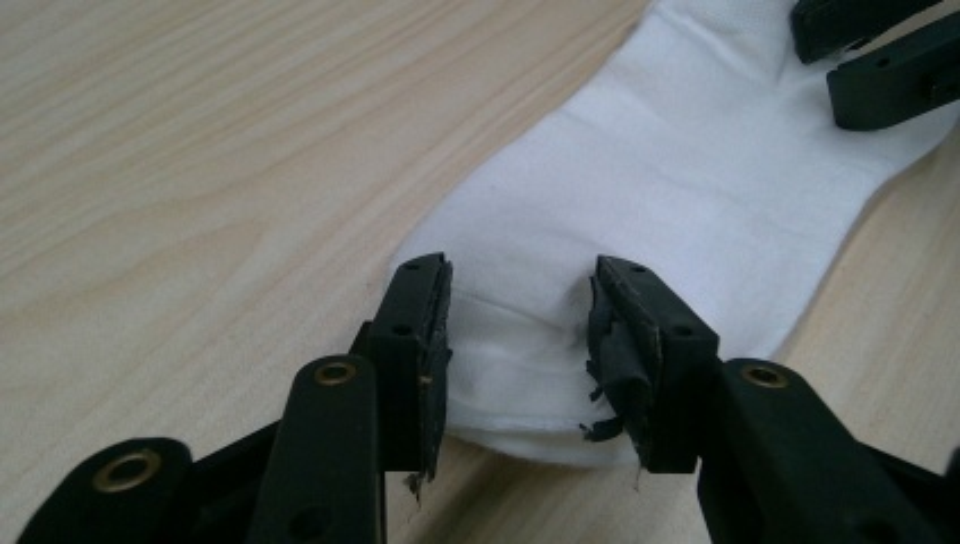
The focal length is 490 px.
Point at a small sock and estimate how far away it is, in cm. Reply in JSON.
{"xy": [691, 173], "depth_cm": 13.1}
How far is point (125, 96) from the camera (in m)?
0.142
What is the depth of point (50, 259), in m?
0.116
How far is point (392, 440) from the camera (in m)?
0.073
